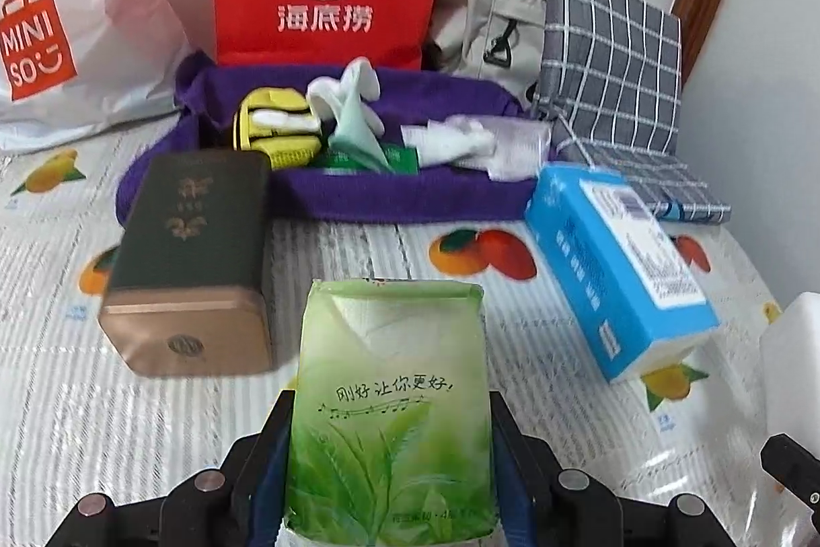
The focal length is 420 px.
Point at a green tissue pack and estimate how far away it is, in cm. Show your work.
Pixel: (391, 412)
Edges: (293, 414), (490, 414)
Size in the image = 490 - 293 = 197 px
Actual size ≈ 5.1 cm
Depth = focal length · actual size / size in the image = 420 · 5.1 / 197 = 10.9 cm
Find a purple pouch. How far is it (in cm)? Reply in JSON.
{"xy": [212, 91], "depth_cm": 35.1}
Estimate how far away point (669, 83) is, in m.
0.42
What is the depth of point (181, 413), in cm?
18.9
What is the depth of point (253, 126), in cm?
30.0
